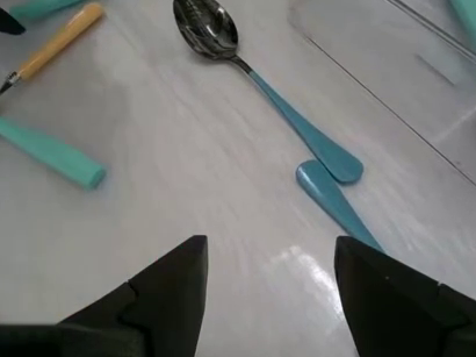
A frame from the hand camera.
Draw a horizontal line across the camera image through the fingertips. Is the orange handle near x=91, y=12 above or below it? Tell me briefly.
The orange handle near x=91, y=12 appears above the fingertips in the camera image.
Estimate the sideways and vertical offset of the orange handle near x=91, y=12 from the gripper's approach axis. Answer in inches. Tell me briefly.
The gripper should go 5.6 in left and 3.4 in up.
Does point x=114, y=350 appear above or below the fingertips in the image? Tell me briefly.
Point x=114, y=350 appears below the fingertips in the image.
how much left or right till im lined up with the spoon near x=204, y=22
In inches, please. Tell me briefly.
1.4 in left or so.
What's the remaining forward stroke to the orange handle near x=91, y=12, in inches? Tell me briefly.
10.7 in ahead.
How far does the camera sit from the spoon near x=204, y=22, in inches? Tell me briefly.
11.5 in, roughly.
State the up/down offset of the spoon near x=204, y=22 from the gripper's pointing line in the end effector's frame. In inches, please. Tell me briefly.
Move 2.9 in up.
